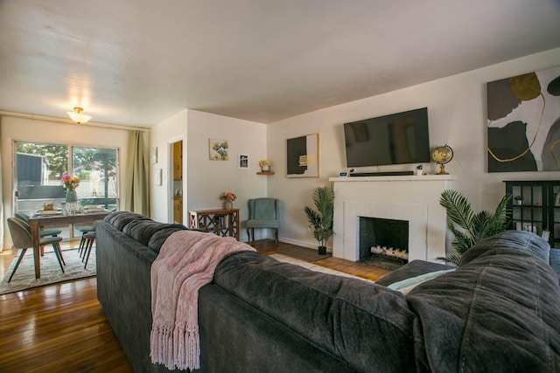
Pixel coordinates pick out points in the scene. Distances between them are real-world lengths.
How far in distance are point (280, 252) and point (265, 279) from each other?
3697mm

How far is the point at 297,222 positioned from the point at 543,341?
4.55 meters

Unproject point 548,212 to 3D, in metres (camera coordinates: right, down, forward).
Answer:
(2.52, 0.25, 2.38)

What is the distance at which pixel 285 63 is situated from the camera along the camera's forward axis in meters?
2.71

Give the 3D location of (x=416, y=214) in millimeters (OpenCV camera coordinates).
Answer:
(1736, 357, 3232)

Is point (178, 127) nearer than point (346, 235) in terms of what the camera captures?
No

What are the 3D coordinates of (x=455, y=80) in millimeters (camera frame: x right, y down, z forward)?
(2089, -1261, 3018)

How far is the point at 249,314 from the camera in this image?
2.33ft

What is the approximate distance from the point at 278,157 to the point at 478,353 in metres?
4.96

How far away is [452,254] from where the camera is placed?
3.01 metres

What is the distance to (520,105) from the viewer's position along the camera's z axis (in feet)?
8.54

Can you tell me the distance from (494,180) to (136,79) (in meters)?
4.32

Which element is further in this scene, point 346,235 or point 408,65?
point 346,235

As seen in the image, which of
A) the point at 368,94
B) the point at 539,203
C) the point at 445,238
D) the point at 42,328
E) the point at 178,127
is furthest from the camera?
the point at 178,127

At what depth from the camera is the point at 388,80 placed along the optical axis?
319 cm

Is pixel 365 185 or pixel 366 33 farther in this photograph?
pixel 365 185

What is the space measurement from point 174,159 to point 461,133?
5275mm

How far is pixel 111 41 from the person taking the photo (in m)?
2.26

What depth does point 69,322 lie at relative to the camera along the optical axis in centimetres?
218

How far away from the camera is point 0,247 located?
4.45 m

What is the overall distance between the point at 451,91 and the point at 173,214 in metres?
5.13

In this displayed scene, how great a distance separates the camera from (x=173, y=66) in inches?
109

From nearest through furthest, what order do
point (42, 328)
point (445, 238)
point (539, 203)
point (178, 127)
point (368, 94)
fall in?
1. point (42, 328)
2. point (539, 203)
3. point (445, 238)
4. point (368, 94)
5. point (178, 127)
